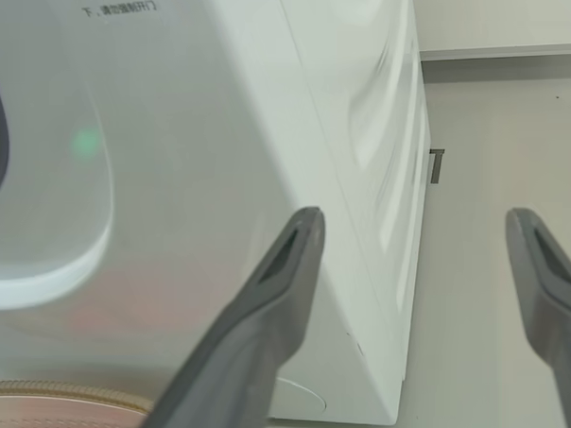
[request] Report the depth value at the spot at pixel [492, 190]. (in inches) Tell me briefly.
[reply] About 26.4 inches.
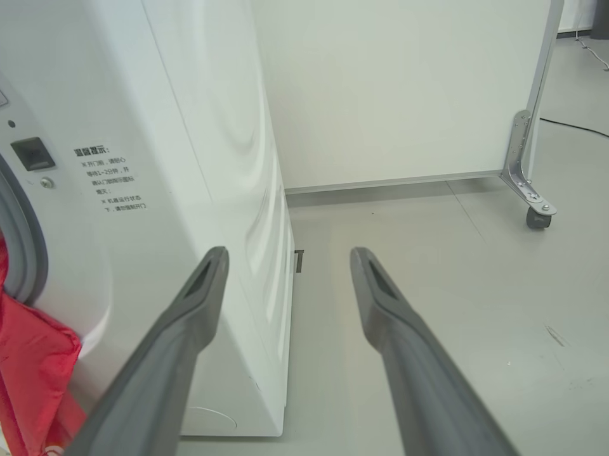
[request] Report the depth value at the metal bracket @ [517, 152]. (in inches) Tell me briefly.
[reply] About 34.3 inches.
